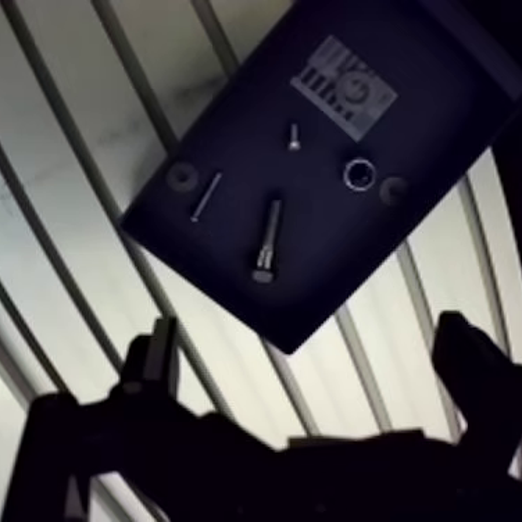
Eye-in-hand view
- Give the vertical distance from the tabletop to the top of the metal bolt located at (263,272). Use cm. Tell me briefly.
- It reaches 2.4 centimetres.
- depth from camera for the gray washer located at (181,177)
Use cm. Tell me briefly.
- About 29.8 centimetres from the camera.
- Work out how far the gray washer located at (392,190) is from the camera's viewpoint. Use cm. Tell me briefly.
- 29.1 centimetres or so.
